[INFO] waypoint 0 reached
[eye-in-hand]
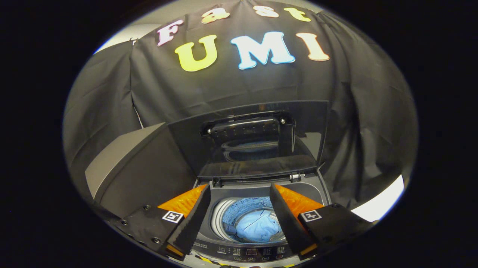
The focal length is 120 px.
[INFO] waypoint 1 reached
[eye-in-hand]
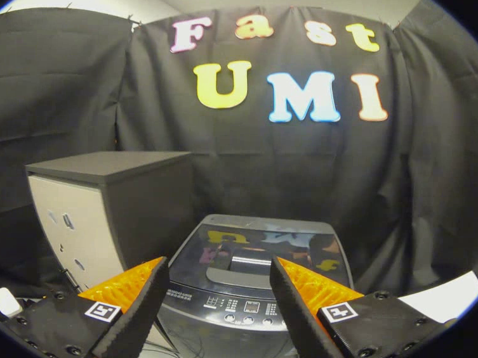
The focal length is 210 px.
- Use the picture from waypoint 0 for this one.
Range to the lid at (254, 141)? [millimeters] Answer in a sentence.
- Seen from the camera, the lid at (254, 141) lies at a depth of 259 millimetres.
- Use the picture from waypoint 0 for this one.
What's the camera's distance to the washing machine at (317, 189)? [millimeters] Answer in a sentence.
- The distance from the camera to the washing machine at (317, 189) comes out to 225 millimetres.
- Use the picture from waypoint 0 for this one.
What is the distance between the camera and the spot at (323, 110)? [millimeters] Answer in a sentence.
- As far as I can tell, the spot at (323, 110) is 199 millimetres from the camera.
